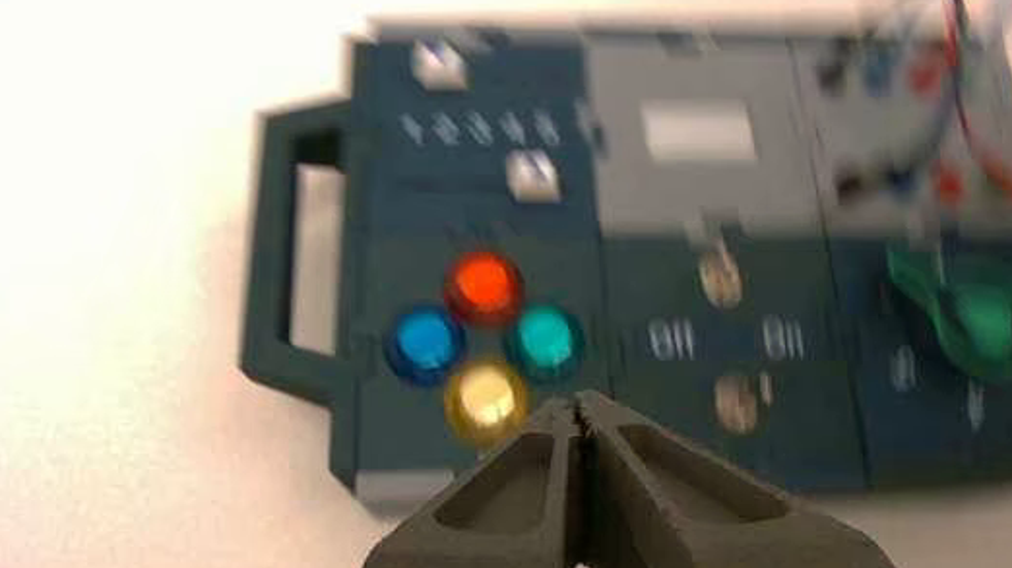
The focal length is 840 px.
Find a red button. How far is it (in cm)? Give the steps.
Pixel: (483, 282)
Endpoints: (446, 288), (522, 288)
Size in pixels = 522 - 446 = 76 px
Real size ~ 3.0 cm
Depth = focal length * real size / size in pixels = 840 * 3.0 / 76 = 33.2 cm
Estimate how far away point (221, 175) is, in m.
0.447
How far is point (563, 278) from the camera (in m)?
0.346
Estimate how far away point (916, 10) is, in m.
0.517
